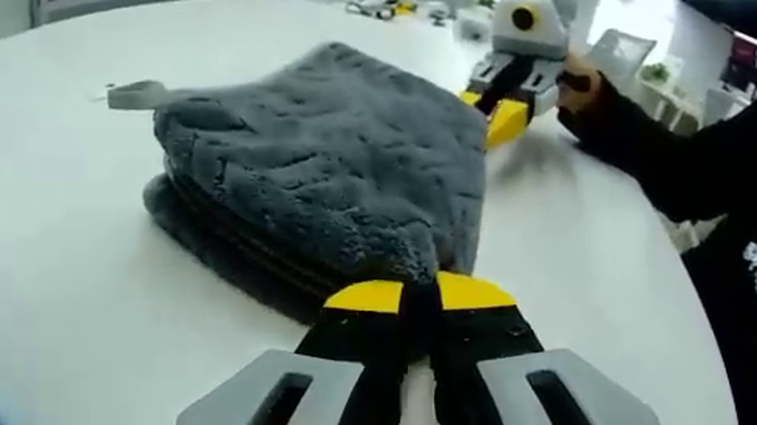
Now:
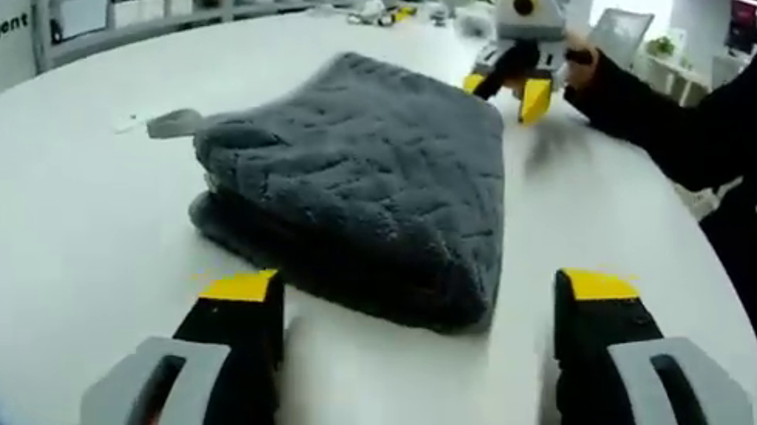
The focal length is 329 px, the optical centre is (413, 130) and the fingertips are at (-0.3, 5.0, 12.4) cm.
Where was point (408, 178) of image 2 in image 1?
[381, 186]
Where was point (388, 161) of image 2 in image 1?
[362, 163]
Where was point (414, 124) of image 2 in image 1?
[397, 127]
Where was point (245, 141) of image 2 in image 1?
[208, 122]
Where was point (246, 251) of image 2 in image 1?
[196, 246]
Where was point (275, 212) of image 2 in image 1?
[230, 209]
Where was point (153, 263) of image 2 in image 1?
[102, 248]
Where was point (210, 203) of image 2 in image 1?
[166, 188]
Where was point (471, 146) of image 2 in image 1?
[454, 157]
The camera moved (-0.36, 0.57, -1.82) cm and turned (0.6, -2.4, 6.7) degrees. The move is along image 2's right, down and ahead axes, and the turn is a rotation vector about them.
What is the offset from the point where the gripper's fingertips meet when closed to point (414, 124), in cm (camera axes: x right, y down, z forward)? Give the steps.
In image 1: (397, 127)
Lens distortion: small
With the camera's turn undone = (397, 127) rotated by (-0.6, 2.4, -6.7) degrees = (411, 132)
Shift in y = 132 - 124 = 8 px, too small to triangulate
Depth by eye ~ 19.1 cm
Right of the camera = (x - centre x) * depth / focal length = (414 - 413) * 19.1 / 329 = 0.1 cm
Down from the camera = (y - centre y) * depth / focal length = (124 - 130) * 19.1 / 329 = -0.3 cm
From the fingertips = (right, down, depth) - fingertips = (0.1, -0.3, 19.1) - (-0.3, 5.0, 12.4) = (0.4, -5.3, 6.7) cm
If I closed now, would that point be between the fingertips? no
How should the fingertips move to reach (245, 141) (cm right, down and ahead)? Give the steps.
In image 1: (208, 122)
Lens distortion: too large to triangulate
Depth by eye ~ 14.5 cm
Right of the camera ~ -8.1 cm
Down from the camera ~ 0.5 cm
From the fingertips = (right, down, depth) - fingertips = (-8.1, 0.5, 14.5) - (-0.3, 5.0, 12.4) = (-7.8, -4.5, 2.1) cm
If I closed now, would that point be between the fingertips? no
